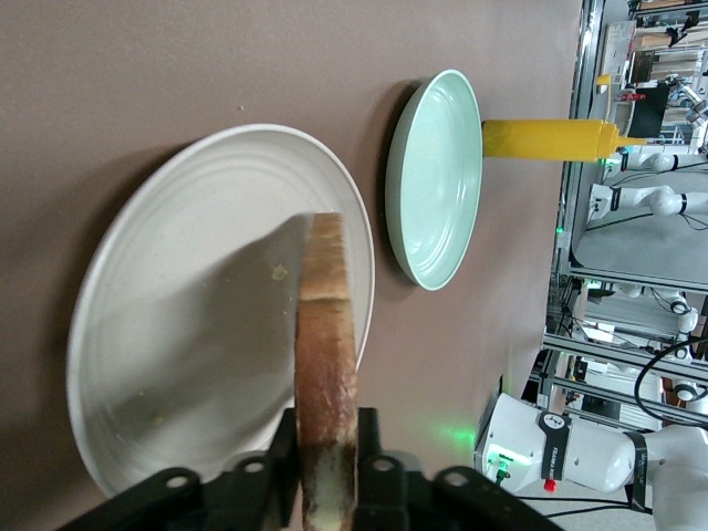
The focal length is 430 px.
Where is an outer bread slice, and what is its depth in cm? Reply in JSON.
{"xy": [325, 354], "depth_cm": 13.2}
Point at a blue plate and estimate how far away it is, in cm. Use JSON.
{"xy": [434, 172], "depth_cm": 43.1}
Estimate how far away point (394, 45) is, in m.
0.341
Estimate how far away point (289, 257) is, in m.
0.255
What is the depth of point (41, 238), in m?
0.155
